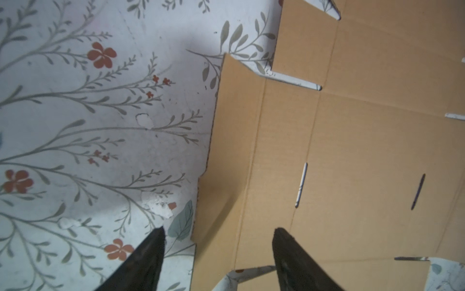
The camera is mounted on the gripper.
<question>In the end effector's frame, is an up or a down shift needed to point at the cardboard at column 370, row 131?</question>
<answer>up</answer>
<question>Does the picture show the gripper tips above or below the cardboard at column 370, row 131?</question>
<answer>below</answer>
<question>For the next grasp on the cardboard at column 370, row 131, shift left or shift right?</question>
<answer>right</answer>
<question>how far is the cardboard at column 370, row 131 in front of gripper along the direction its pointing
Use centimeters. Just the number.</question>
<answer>6.2</answer>
